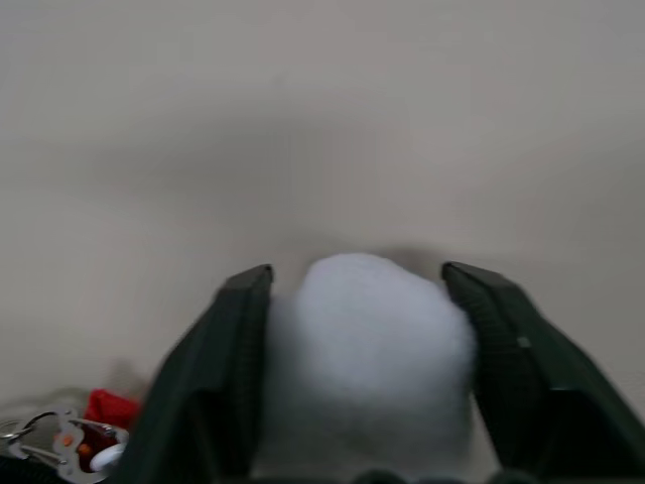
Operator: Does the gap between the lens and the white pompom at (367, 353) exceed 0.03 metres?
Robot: yes
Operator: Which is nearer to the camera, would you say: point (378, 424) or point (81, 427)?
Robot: point (378, 424)
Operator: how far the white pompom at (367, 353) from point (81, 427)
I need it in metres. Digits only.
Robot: 0.090
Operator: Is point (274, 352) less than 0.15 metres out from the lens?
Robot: yes
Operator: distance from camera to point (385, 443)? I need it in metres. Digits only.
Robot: 0.071
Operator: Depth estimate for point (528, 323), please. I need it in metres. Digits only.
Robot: 0.069
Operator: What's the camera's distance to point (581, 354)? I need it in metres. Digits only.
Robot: 0.065
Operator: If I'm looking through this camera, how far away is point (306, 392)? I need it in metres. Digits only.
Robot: 0.073
